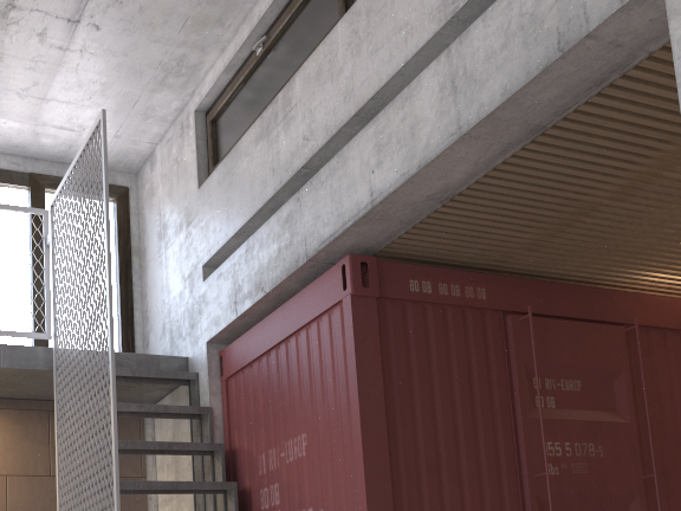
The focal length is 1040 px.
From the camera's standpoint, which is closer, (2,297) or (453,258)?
(453,258)

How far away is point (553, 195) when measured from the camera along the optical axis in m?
5.39

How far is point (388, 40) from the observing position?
5.37m

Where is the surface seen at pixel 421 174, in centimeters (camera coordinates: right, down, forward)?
(38, -37, 501)

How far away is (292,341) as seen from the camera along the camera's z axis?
627 cm

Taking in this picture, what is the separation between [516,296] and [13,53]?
12.2ft

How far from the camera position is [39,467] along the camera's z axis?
24.7 ft

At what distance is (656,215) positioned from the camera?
571 centimetres

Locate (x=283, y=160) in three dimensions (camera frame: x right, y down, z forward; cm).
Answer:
(-34, -55, 636)

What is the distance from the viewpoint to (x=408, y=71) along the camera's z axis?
207 inches

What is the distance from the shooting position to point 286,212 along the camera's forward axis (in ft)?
20.5

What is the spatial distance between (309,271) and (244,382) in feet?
3.87

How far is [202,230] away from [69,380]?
1.54 meters

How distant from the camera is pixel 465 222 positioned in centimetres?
562

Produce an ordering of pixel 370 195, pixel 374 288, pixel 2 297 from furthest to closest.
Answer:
pixel 2 297 → pixel 374 288 → pixel 370 195

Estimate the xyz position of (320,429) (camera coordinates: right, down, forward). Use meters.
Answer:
(-0.11, 0.98, 5.81)

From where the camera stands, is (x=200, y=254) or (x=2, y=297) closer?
(x=200, y=254)

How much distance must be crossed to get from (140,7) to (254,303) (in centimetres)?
198

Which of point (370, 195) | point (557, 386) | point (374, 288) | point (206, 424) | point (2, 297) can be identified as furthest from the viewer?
point (2, 297)

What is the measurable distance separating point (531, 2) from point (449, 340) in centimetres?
211

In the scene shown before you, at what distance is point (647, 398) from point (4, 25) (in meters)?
4.69

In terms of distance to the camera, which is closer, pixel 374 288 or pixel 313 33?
pixel 374 288

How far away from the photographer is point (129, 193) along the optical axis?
29.2ft
